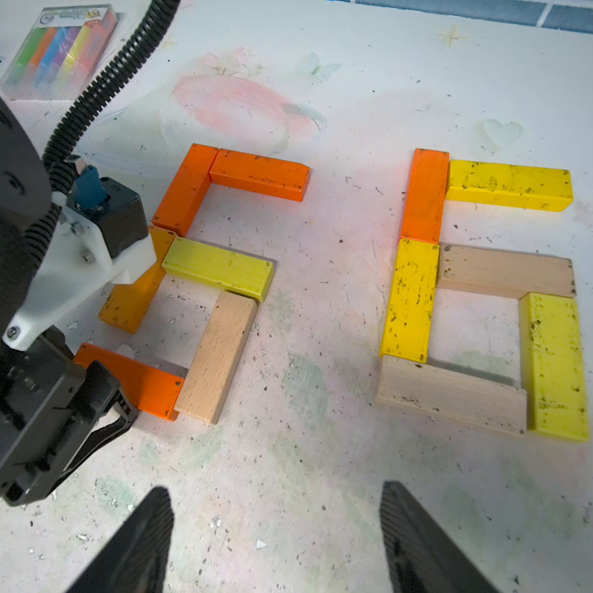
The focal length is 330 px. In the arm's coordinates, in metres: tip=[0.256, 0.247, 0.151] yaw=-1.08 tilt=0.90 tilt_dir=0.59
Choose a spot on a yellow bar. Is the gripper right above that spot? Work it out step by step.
Yellow bar: pixel (406, 334)
Spot straight below the gripper: (294, 483)
Gap right in the image ≈ 0.082 m
Gap up in the image ≈ 0.089 m
Image right, in the arm's axes = (cos(yaw), sin(yaw)) = (cos(-1.08), sin(-1.08)) = (0.471, -0.882)
Image up, in the arm's axes = (-sin(yaw), cos(yaw)) = (0.882, 0.471)
Move = gap right × image right + gap up × image up = 0.082 × (0.471, -0.882) + 0.089 × (0.882, 0.471) = (0.117, -0.030) m
Goal = tip + move = (0.256, 0.247) + (0.117, -0.030) = (0.373, 0.217) m
Distance to move = √(0.117² + (-0.030)²) = 0.121 m
Lined up (within 0.02 m)? 0.121 ≥ 0.02, so no
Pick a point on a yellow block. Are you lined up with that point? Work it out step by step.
Yellow block: pixel (551, 347)
Spot straight below the gripper: (294, 483)
Gap right in the image ≈ 0.173 m
Gap up in the image ≈ 0.079 m
Image right, in the arm's axes = (cos(yaw), sin(yaw)) = (cos(-1.08), sin(-1.08)) = (0.471, -0.882)
Image up, in the arm's axes = (-sin(yaw), cos(yaw)) = (0.882, 0.471)
Move = gap right × image right + gap up × image up = 0.173 × (0.471, -0.882) + 0.079 × (0.882, 0.471) = (0.151, -0.115) m
Goal = tip + move = (0.256, 0.247) + (0.151, -0.115) = (0.407, 0.132) m
Distance to move = √(0.151² + (-0.115)²) = 0.190 m
Lined up (within 0.02 m)? 0.190 ≥ 0.02, so no
